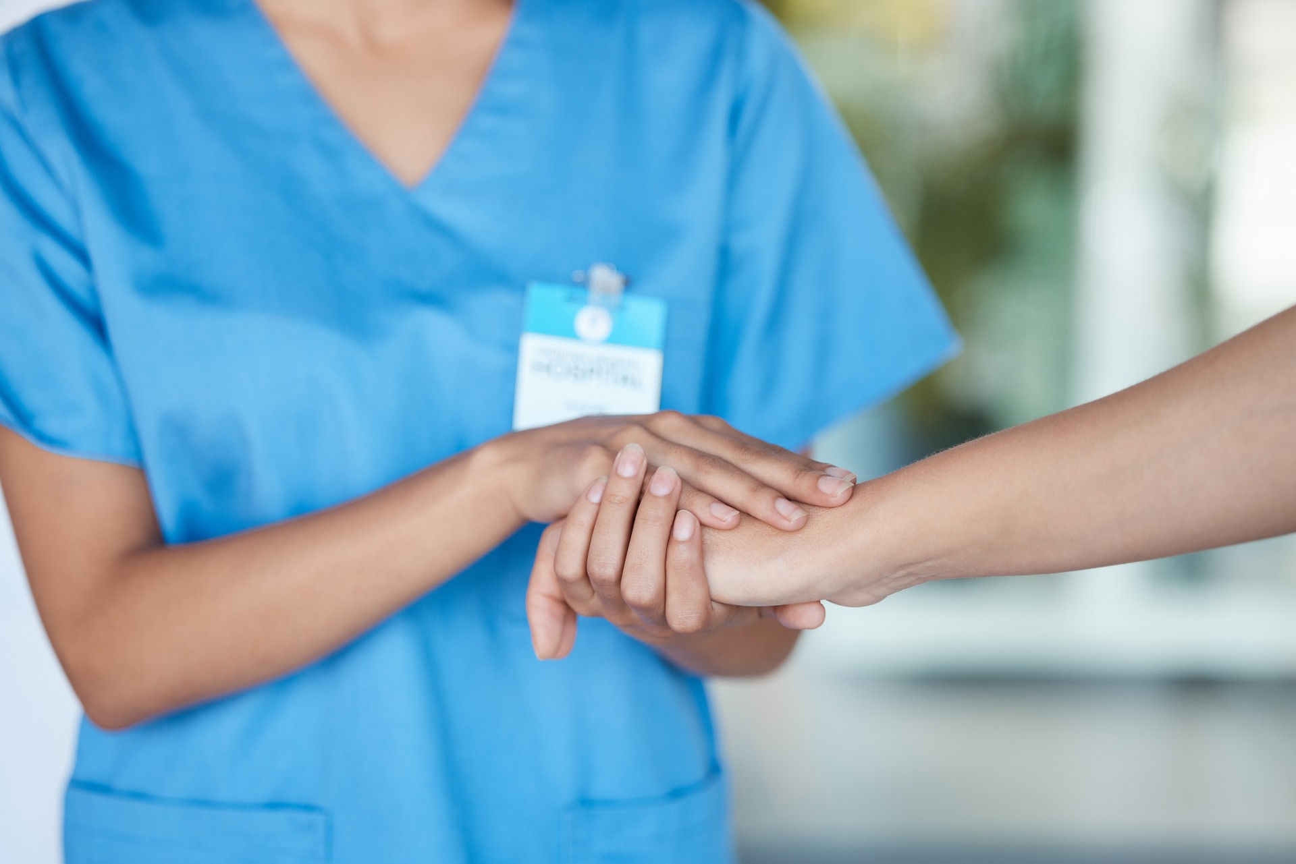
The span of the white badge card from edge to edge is 61 mm.
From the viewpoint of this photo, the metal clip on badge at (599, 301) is 806 mm away.
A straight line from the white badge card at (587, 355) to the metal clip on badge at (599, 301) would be 25 mm long.
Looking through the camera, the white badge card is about 803 mm away.
